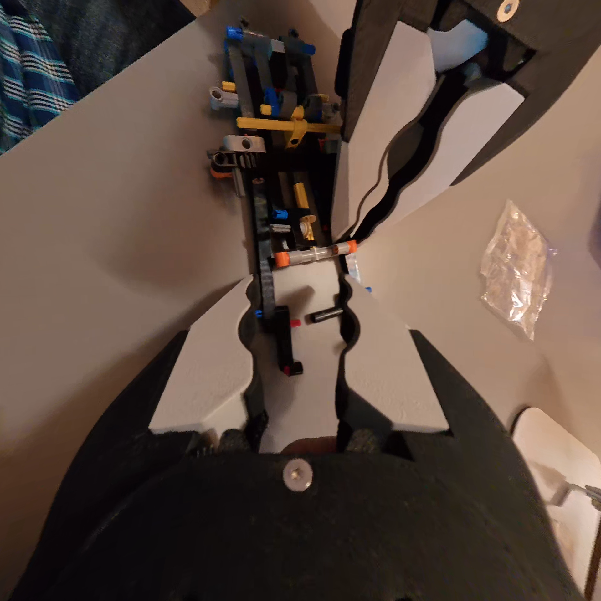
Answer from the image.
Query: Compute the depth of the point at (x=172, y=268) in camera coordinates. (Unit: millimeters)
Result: 139
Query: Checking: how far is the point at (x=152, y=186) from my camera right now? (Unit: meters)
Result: 0.138
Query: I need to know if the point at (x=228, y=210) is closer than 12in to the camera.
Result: yes
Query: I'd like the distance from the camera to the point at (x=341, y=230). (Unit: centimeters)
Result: 15.7
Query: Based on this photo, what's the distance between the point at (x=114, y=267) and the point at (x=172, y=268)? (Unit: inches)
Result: 1.0
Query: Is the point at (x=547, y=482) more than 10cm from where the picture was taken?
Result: yes
